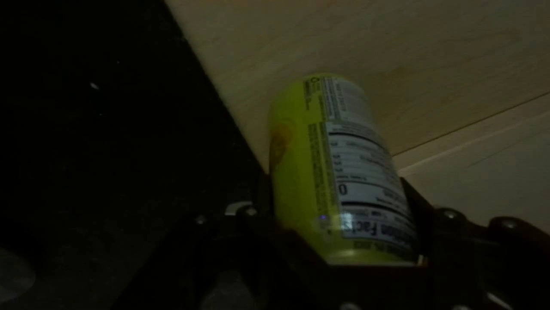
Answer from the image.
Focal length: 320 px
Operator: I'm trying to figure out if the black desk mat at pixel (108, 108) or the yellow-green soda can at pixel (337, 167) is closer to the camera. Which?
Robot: the yellow-green soda can
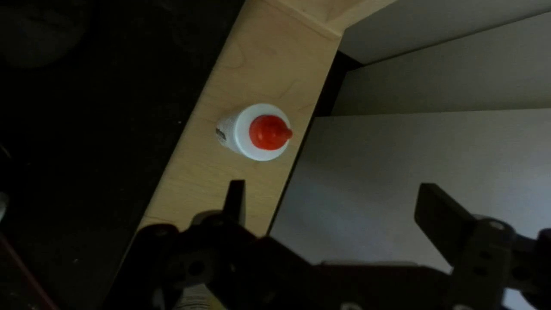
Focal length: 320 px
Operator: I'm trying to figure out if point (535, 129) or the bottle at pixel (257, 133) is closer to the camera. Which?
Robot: the bottle at pixel (257, 133)
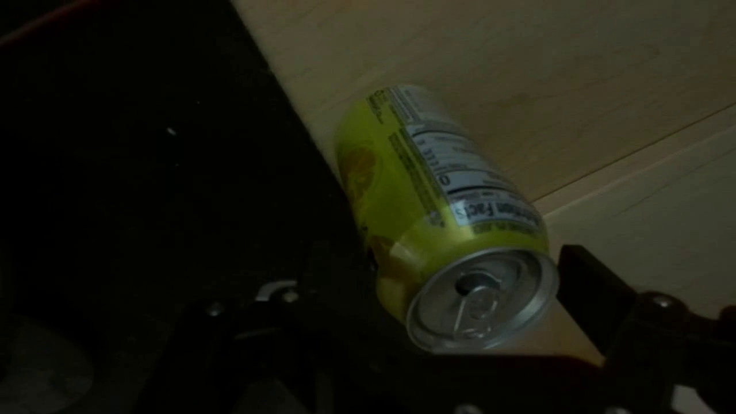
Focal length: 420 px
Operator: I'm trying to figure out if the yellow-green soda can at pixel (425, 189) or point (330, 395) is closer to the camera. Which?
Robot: point (330, 395)
